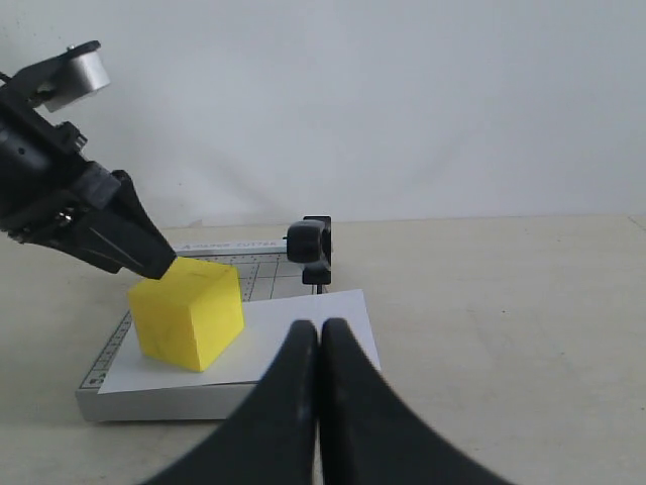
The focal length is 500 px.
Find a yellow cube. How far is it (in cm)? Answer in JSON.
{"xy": [189, 311], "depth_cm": 36.1}
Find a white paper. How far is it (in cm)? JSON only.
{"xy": [273, 333], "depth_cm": 42.0}
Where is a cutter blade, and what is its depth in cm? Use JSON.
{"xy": [309, 250], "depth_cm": 25.4}
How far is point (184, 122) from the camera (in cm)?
65.0
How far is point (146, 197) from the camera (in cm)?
70.2
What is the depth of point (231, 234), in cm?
68.5
